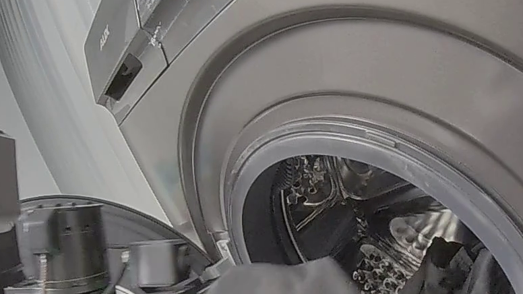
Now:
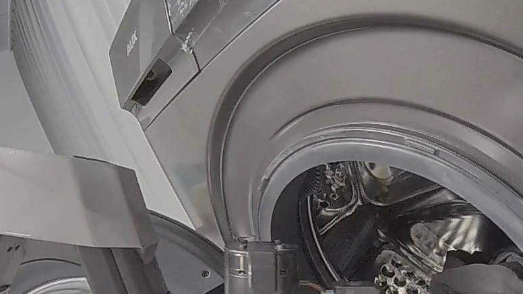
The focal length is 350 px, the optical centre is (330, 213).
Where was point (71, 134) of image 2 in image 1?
[53, 128]
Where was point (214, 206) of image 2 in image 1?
[188, 200]
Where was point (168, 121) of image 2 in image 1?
[141, 115]
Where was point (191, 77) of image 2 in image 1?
[160, 71]
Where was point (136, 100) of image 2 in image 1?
[110, 94]
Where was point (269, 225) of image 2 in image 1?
[240, 219]
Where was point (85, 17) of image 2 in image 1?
[67, 11]
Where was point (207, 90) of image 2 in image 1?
[176, 84]
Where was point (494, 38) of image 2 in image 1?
[452, 28]
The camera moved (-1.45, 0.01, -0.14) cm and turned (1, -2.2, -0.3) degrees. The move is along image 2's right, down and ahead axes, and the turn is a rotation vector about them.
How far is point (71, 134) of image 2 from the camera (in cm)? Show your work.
Match in image 1: (53, 128)
Lens distortion: too large to triangulate
Estimated depth ≈ 240.4 cm
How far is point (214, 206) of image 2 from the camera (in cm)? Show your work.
Match in image 1: (188, 200)
Lens distortion: too large to triangulate
Estimated depth ≈ 39.6 cm
